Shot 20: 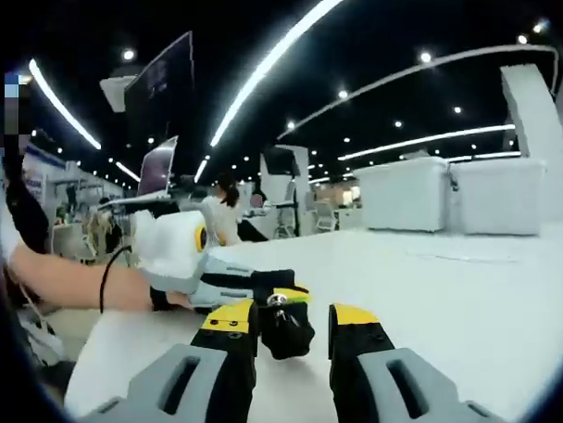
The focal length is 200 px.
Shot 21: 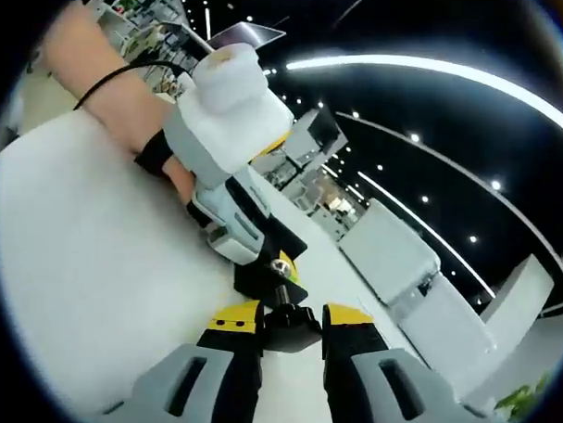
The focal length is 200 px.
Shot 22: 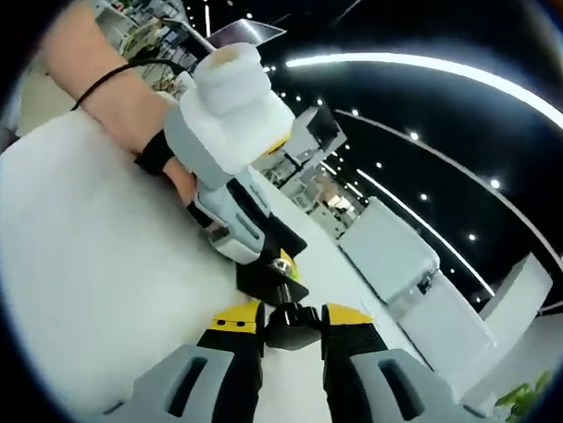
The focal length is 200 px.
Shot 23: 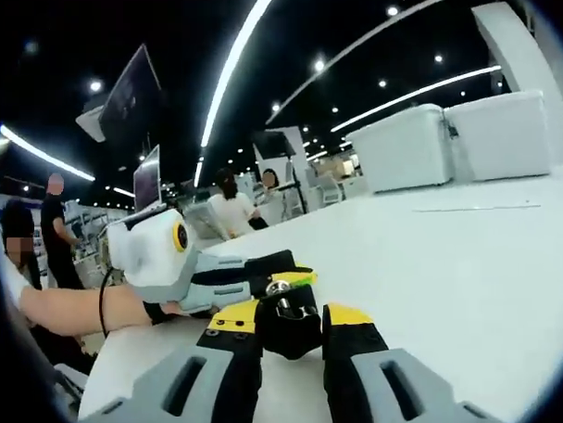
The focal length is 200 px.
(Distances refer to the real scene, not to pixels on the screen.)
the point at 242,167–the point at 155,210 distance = 498.5 cm
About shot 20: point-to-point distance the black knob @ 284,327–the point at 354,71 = 338.5 cm
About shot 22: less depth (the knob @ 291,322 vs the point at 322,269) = the knob @ 291,322
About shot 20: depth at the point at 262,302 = 17.4 cm
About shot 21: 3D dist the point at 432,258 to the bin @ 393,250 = 16.6 cm
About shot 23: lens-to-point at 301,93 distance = 370.1 cm
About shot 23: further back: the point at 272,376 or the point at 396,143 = the point at 396,143
